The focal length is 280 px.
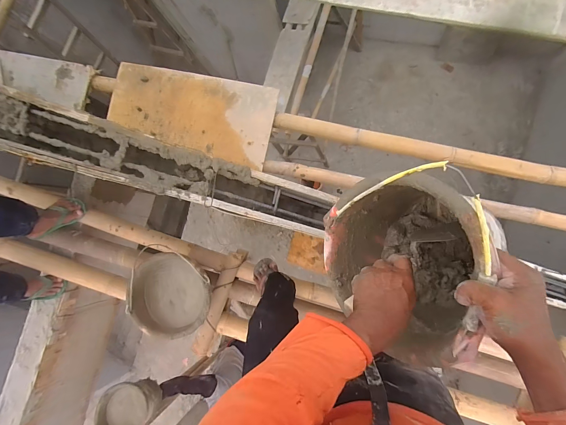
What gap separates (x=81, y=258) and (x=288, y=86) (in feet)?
5.739

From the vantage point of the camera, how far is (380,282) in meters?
0.390

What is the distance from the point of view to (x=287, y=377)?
289 millimetres

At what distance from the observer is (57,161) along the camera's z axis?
1.764 feet

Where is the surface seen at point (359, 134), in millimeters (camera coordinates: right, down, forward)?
(354, -360, 1280)

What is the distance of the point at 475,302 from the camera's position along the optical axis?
0.296m

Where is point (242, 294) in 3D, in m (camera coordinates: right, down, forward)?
(-0.164, 0.330, 1.119)

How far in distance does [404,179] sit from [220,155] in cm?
117.3

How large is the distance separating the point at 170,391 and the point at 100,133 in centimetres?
162.5

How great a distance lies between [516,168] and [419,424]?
3.936 feet

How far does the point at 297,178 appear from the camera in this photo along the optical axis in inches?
55.02

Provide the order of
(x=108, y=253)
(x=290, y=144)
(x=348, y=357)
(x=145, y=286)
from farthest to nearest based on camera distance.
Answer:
(x=290, y=144)
(x=108, y=253)
(x=145, y=286)
(x=348, y=357)

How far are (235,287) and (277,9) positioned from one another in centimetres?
230.2

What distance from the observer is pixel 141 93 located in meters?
1.469

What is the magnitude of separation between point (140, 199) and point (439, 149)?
4.849 feet

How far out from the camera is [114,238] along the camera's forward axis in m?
1.259

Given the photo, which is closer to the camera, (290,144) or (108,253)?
(108,253)

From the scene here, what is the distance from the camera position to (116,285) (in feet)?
3.679

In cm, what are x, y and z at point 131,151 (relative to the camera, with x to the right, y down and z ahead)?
(-36.8, -14.9, 67.2)

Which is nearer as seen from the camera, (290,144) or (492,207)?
(492,207)

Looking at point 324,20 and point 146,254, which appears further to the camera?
point 324,20

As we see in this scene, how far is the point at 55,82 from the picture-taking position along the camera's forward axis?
1.523m

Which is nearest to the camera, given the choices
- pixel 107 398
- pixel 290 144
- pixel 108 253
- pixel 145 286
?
pixel 145 286
